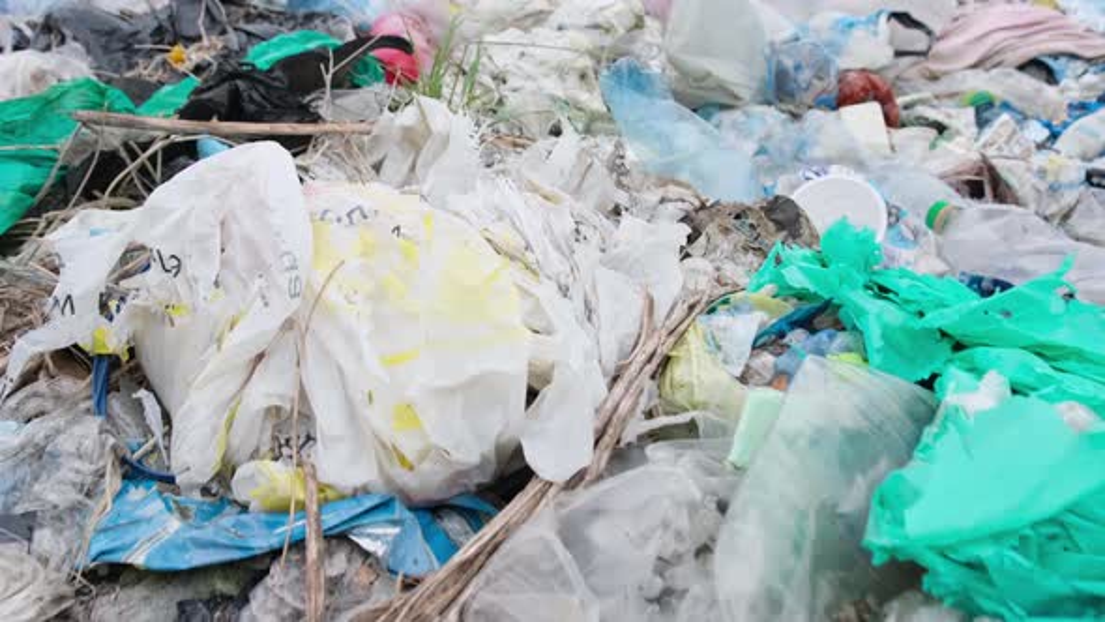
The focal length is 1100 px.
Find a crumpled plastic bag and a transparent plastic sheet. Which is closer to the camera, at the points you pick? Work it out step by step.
Crumpled plastic bag: pixel (411, 345), depth ≈ 73.5 cm
Transparent plastic sheet: pixel (675, 135), depth ≈ 133.6 cm
Comparison: 73.5 < 133.6
Closer to the camera: crumpled plastic bag
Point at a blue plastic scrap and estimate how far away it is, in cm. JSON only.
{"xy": [263, 533], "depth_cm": 70.8}
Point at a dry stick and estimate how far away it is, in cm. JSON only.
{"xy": [212, 126], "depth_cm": 91.8}
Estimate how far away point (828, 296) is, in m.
0.90
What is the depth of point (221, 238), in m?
0.77
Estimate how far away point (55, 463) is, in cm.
74.5
